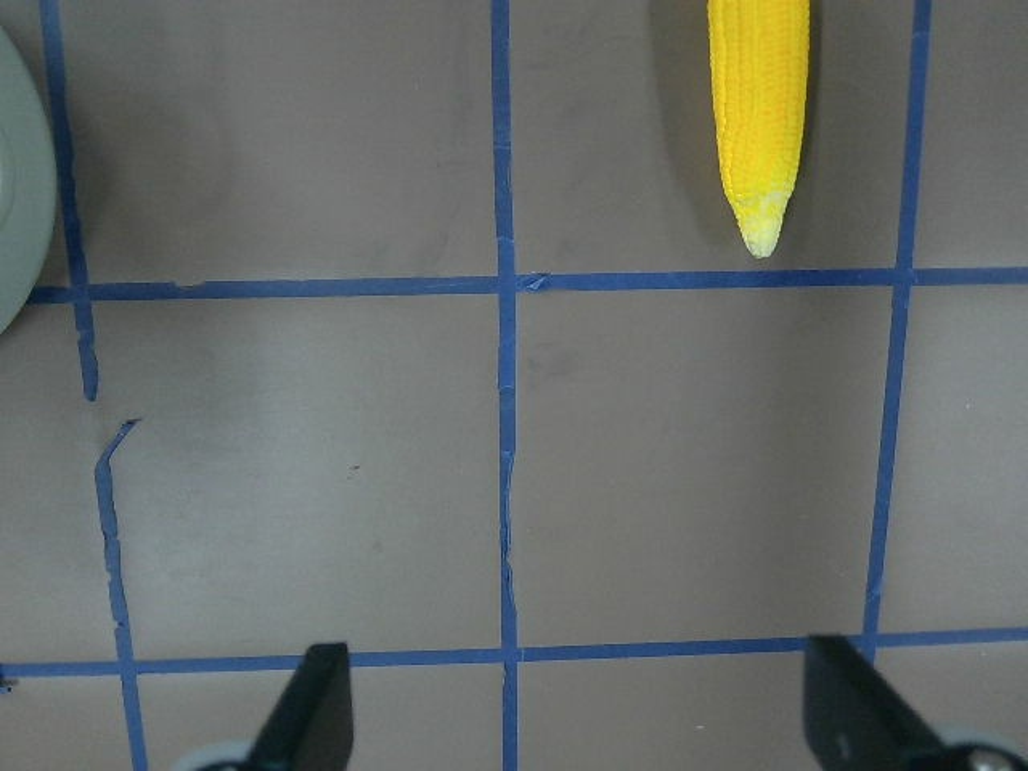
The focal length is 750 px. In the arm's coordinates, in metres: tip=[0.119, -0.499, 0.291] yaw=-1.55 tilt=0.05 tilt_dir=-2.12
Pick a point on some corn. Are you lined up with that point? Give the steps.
Corn: pixel (758, 36)
Going straight down, the gripper lands at: (518, 419)
Gap right in the picture ≈ 0.123 m
Gap up in the picture ≈ 0.200 m
Picture right, in the arm's axes = (cos(yaw), sin(yaw)) = (cos(-1.55), sin(-1.55)) = (0.021, -1.000)
Picture up, in the arm's axes = (-sin(yaw), cos(yaw)) = (1.000, 0.021)
Move = gap right × picture right + gap up × picture up = 0.123 × (0.021, -1.000) + 0.200 × (1.000, 0.021) = (0.203, -0.119) m
Goal = tip + move = (0.119, -0.499) + (0.203, -0.119) = (0.322, -0.618) m
Length of the move = √(0.203² + (-0.119)²) = 0.235 m
Lined up (within 0.02 m)? 0.235 ≥ 0.02, so no
